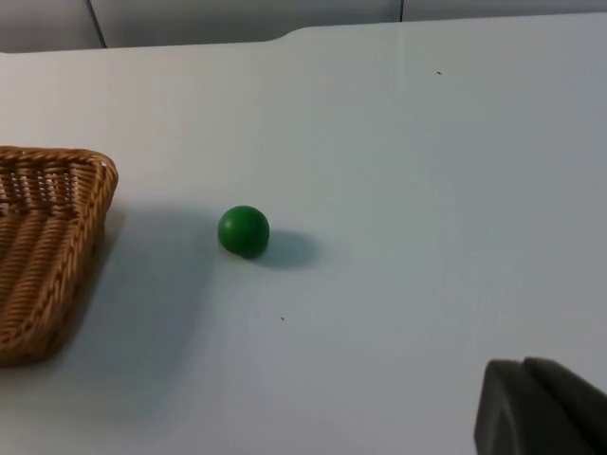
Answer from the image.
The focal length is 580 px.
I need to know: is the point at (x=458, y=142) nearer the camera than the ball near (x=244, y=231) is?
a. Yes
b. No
b.
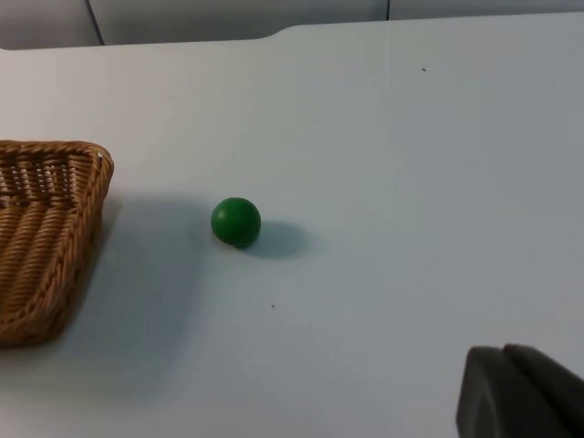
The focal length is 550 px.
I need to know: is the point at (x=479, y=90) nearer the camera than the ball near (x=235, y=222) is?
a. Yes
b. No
b.
